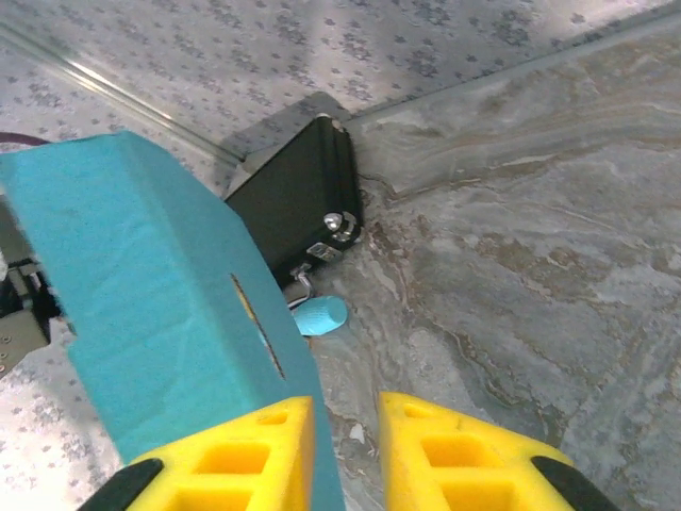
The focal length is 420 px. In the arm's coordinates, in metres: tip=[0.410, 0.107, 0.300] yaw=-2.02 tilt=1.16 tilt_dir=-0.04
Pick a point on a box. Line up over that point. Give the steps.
Box: at (160, 277)
Where the gripper would land: (641, 472)
Offset right in the image ≈ -0.039 m
Offset up in the image ≈ 0.038 m
Image right, in the arm's axes = (cos(yaw), sin(yaw)) = (cos(-2.02), sin(-2.02)) = (-0.434, -0.901)
Image up, in the arm's axes = (-sin(yaw), cos(yaw)) = (0.901, -0.434)
Move = offset right × image right + offset up × image up = -0.039 × (-0.434, -0.901) + 0.038 × (0.901, -0.434) = (0.051, 0.019) m
New position = tip + move = (0.410, 0.107) + (0.051, 0.019) = (0.461, 0.126) m
Length of the move = √(0.051² + 0.019²) = 0.054 m
Lined up already (within 0.02 m)? 0.054 ≥ 0.02, so no
